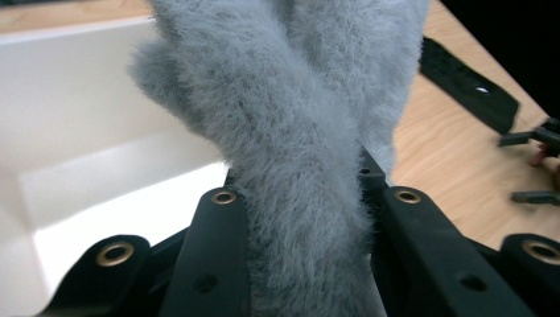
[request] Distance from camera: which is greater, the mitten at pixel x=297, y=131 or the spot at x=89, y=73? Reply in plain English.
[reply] The spot at x=89, y=73 is the farther one.
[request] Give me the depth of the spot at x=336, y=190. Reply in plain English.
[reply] 0.081 meters.
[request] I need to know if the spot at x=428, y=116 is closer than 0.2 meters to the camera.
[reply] No
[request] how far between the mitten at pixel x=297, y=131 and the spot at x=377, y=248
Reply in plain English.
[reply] 0.040 meters or so.
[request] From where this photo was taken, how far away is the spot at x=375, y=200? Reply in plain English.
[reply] That's 0.084 meters.
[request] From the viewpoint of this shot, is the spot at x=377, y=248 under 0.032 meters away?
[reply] No
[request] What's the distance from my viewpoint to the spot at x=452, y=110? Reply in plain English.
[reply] 0.467 meters from the camera.
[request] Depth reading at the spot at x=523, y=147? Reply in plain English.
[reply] 0.477 meters, roughly.
